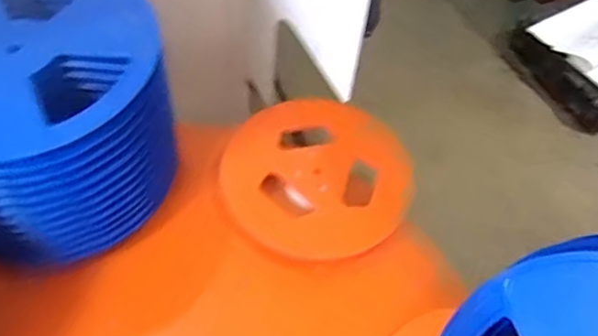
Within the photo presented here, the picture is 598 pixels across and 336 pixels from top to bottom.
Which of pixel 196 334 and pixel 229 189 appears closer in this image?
pixel 196 334

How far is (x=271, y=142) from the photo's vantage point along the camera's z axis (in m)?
0.897

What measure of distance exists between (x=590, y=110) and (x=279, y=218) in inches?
43.87

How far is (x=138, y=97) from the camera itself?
0.682m

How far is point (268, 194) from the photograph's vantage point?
0.867 meters

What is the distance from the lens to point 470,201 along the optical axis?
64.11 inches

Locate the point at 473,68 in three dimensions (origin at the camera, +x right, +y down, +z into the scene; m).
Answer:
(0.506, -0.290, 1.774)

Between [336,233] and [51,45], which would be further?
[336,233]

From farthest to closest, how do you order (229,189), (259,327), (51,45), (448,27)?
(448,27)
(229,189)
(259,327)
(51,45)

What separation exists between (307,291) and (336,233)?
9.2cm

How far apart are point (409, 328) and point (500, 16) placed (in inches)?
54.39

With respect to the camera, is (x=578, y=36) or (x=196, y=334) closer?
(x=196, y=334)

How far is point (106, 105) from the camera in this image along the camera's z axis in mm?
661

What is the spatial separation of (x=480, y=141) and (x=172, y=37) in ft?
3.037

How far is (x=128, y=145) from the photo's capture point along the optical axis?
70.9 cm

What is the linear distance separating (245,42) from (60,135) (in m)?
0.536

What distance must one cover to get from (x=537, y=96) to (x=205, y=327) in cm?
130.0

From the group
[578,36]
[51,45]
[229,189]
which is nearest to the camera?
[51,45]

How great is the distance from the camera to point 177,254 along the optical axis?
801 millimetres

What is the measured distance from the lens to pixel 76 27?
0.704 meters

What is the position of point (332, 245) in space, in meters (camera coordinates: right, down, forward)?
(0.045, 0.105, 0.823)

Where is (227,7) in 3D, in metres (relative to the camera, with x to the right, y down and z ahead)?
(-0.124, -0.280, 1.054)

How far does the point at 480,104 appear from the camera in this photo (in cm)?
170.1
